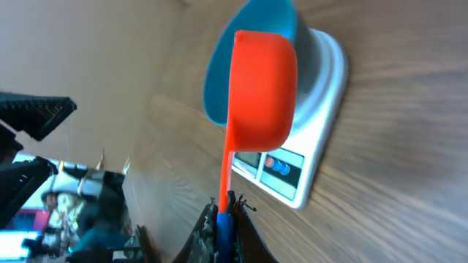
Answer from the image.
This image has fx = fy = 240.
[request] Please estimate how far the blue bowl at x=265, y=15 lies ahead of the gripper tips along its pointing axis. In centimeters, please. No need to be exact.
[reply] 27 cm
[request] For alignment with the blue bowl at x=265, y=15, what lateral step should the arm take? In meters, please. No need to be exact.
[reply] right 0.04 m
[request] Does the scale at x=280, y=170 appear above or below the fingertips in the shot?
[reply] above
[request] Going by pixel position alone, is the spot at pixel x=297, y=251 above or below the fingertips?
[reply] below
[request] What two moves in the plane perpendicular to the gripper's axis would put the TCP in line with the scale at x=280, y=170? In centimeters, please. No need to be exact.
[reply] right 6 cm / down 10 cm
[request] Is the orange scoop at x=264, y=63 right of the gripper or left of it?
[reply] right
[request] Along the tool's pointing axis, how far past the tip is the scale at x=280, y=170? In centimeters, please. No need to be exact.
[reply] 18 cm
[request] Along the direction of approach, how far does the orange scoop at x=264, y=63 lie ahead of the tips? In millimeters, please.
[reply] 32 mm
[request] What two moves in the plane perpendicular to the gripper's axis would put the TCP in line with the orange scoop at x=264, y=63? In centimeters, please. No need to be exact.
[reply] right 1 cm / up 6 cm
